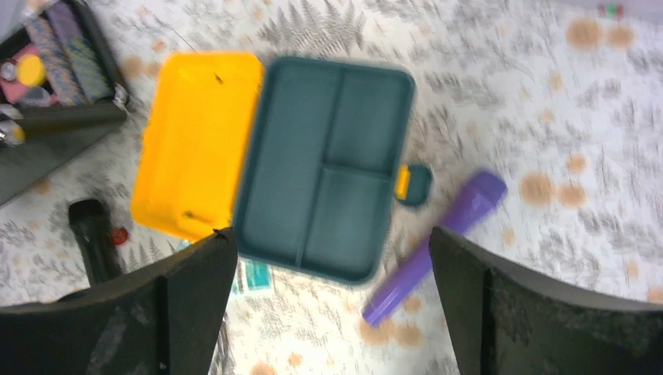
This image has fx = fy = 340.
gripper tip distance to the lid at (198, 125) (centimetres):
32.9
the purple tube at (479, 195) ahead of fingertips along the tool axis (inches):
6.2
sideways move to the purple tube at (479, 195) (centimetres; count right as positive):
16.4
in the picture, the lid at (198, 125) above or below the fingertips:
above
